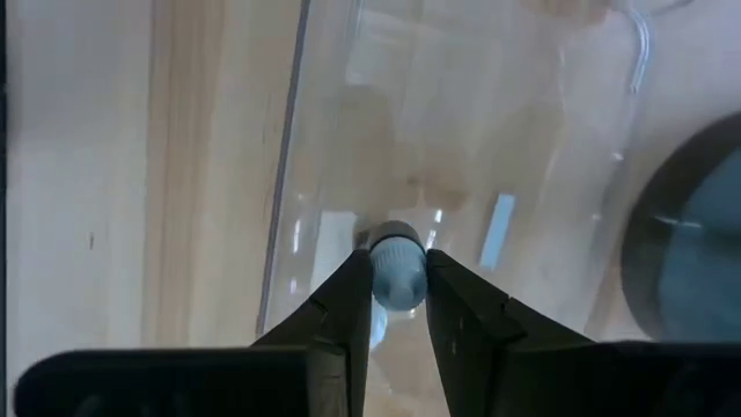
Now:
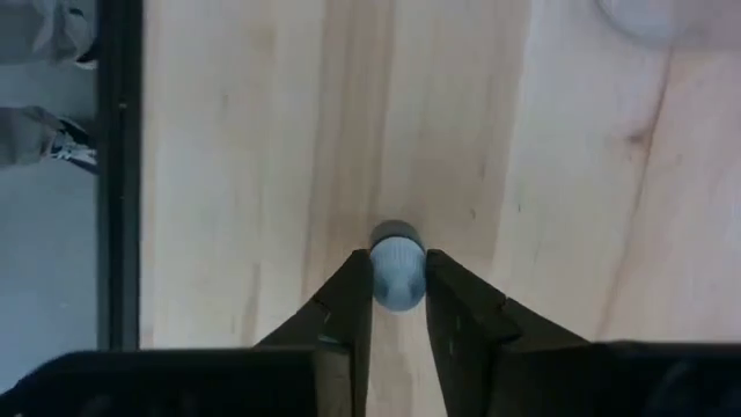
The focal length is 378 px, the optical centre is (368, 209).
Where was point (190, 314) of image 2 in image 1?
out of view
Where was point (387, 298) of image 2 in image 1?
on the gripper
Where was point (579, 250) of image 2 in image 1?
out of view
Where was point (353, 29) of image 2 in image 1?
hidden
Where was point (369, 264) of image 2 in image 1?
on the gripper
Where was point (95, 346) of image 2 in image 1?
out of view
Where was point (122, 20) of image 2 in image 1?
out of view
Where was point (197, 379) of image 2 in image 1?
on the gripper
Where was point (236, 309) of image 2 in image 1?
out of view
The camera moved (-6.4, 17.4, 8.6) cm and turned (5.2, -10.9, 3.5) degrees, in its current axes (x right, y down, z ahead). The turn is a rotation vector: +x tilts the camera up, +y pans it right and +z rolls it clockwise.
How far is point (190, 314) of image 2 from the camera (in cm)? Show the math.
Match in image 1: out of view, so can't triangulate
Depth by eye ≈ 15.6 cm
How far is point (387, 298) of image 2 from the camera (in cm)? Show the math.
Match in image 1: it moves with the camera, so can't triangulate
Depth by eye ≈ 10.3 cm
